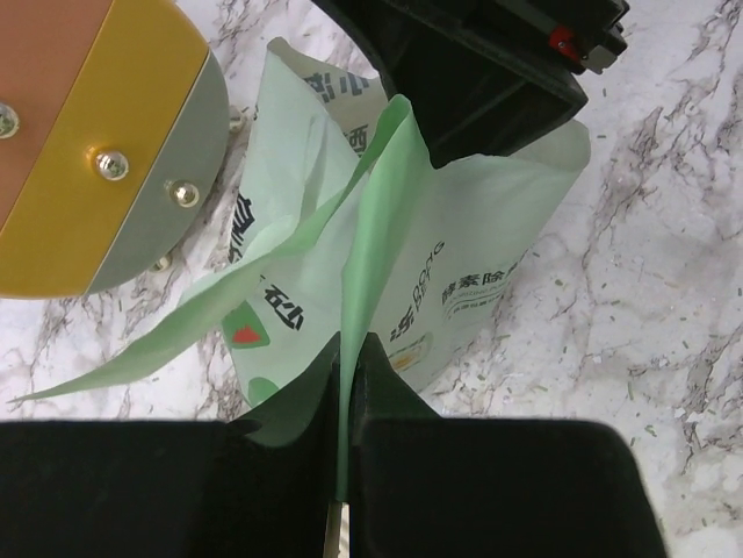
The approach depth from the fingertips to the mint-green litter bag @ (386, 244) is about 0.9 cm.
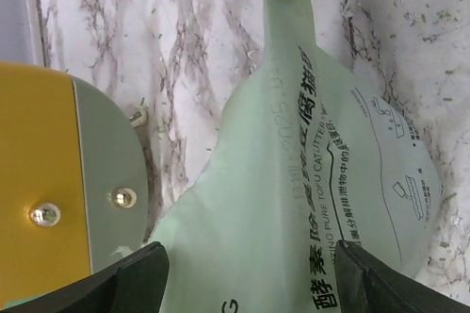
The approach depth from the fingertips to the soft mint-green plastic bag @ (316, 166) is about 3.2 cm.
